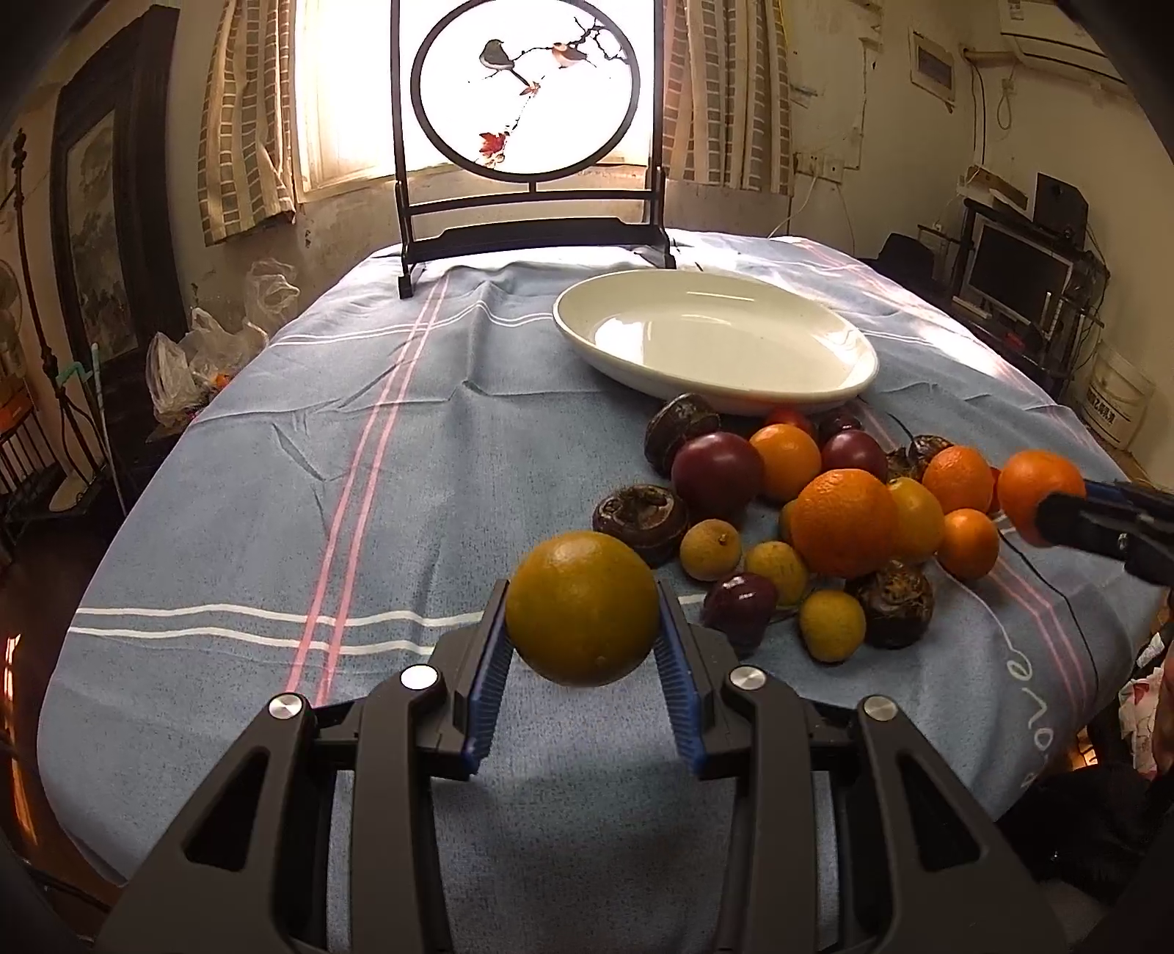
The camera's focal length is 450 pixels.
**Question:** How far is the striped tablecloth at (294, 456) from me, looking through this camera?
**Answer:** 23.5 centimetres

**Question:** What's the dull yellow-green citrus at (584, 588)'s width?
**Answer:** 3.5 centimetres

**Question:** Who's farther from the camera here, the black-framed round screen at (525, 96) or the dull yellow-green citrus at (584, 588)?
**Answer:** the black-framed round screen

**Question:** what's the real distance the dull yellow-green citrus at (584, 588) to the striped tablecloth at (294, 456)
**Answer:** 23.0 centimetres

